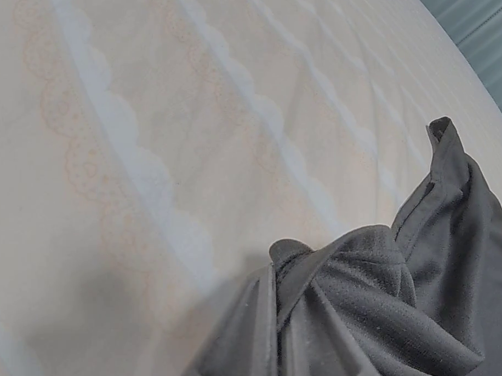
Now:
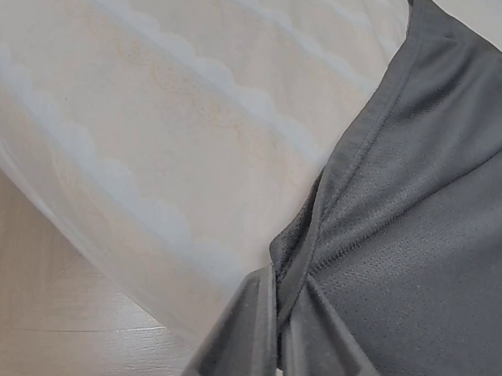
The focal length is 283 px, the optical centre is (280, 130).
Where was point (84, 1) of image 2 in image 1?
[42, 7]
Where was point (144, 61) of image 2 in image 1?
[65, 127]
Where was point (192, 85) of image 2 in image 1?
[110, 188]
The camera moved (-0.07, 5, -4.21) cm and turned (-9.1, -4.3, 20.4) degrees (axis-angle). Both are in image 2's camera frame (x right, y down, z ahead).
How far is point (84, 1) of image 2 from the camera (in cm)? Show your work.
Match in image 1: (42, 7)
Lens distortion: too large to triangulate
Estimated depth ≈ 15.4 cm
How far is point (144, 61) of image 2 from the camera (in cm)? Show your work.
Match in image 1: (65, 127)
Lens distortion: too large to triangulate
Estimated depth ≈ 14.4 cm
